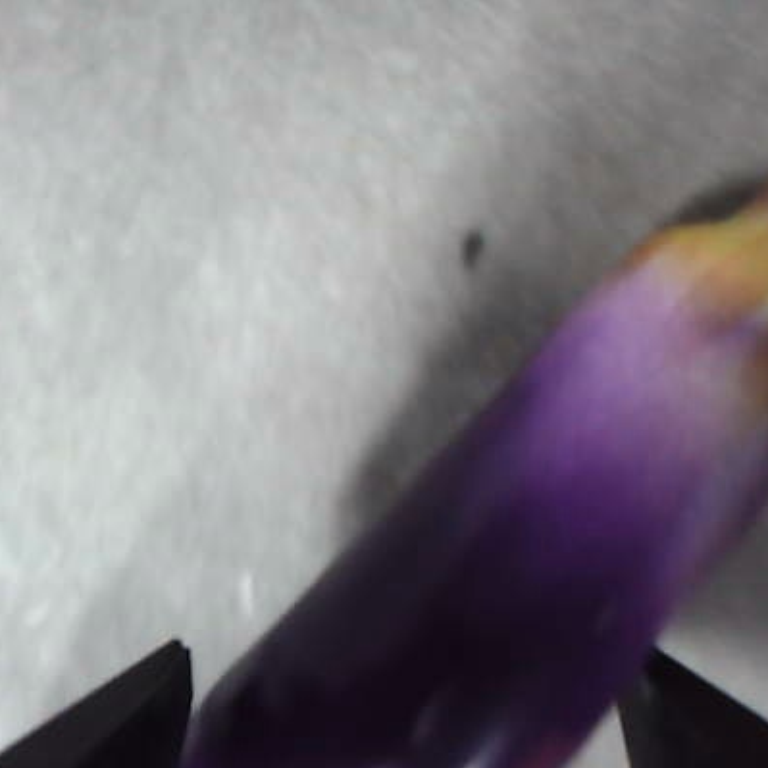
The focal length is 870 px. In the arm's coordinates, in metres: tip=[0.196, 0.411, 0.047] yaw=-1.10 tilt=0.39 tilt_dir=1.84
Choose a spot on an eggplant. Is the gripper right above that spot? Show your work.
Eggplant: at (368, 749)
Going straight down, the gripper lands at: (409, 665)
Offset right in the image ≈ 0.007 m (as if seen from straight overhead; perspective puts the point's pixel left of the landing spot)
Offset up in the image ≈ 0.008 m (as if seen from straight overhead; perspective puts the point's pixel below the landing spot)
Image right, in the arm's axes = (cos(yaw), sin(yaw)) = (cos(-1.10), sin(-1.10)) = (0.454, -0.891)
Image up, in the arm's axes = (-sin(yaw), cos(yaw)) = (0.891, 0.454)
Move = offset right × image right + offset up × image up = 0.007 × (0.454, -0.891) + 0.008 × (0.891, 0.454) = (0.010, -0.003) m
New position = tip + move = (0.196, 0.411) + (0.010, -0.003) = (0.206, 0.408) m
Distance to move = √(0.010² + (-0.003)²) = 0.010 m
Lined up (within 0.02 m)? 0.010 < 0.02, so yes
